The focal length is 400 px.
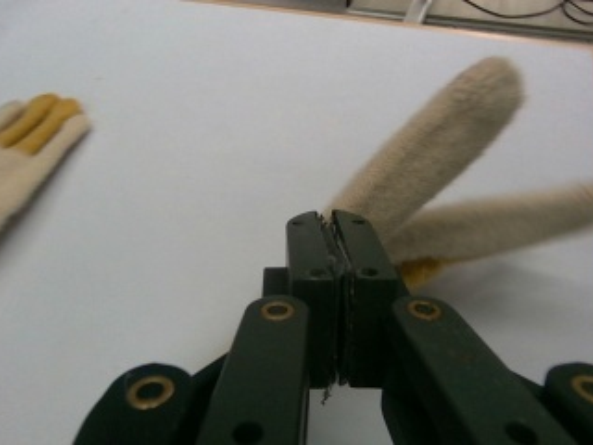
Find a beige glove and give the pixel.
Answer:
(445,147)

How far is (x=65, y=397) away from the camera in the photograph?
17.9cm

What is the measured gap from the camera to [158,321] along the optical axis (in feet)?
0.648

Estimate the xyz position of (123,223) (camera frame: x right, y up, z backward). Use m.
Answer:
(-0.102, -0.001, -0.235)

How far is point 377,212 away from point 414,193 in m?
0.014

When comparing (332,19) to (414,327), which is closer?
(414,327)

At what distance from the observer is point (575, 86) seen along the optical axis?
0.967 feet

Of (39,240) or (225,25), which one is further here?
(225,25)

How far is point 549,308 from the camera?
7.82 inches

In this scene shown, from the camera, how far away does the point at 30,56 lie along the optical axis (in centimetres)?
34.8

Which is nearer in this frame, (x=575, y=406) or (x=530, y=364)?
(x=575, y=406)

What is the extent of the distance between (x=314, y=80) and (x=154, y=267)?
0.182 metres

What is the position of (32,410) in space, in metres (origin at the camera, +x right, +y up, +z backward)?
(-0.118, -0.084, -0.177)

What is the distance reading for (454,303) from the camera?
0.655ft

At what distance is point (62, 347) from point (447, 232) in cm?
18.8

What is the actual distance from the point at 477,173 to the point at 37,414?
0.264m

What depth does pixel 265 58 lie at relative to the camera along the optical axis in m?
0.325

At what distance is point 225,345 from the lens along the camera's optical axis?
189 mm
